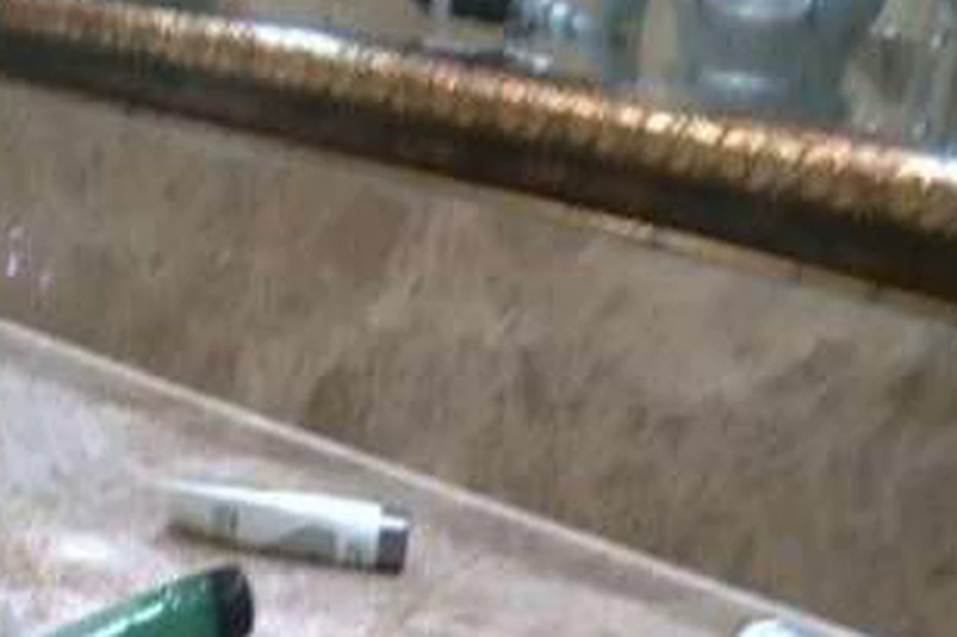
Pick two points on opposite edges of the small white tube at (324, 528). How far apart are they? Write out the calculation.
Actual span ≈ 11.4 cm
Edges: (172, 507), (409, 541)
Span in pixels = √((409 − 172)² + (541 − 507)²) = 239 px
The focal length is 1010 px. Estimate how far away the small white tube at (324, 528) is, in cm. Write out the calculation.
Depth = focal length × actual span / span in pixels = 1010 × 11.4 / 239 = 48.2 cm
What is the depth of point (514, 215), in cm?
54.8
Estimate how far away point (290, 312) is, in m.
0.61
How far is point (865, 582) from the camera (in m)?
0.49
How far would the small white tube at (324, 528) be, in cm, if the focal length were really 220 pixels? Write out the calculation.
Depth = focal length × actual span / span in pixels = 220 × 11.4 / 239 = 10.5 cm
